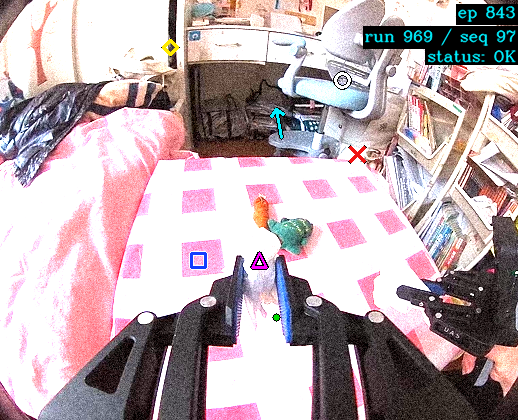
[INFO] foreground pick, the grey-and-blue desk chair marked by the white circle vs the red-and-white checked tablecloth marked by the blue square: the red-and-white checked tablecloth
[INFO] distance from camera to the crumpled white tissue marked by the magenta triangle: 0.116 metres
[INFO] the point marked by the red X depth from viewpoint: 0.939 metres
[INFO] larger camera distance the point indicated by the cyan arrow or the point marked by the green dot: the point indicated by the cyan arrow
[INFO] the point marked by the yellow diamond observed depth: 0.698 metres
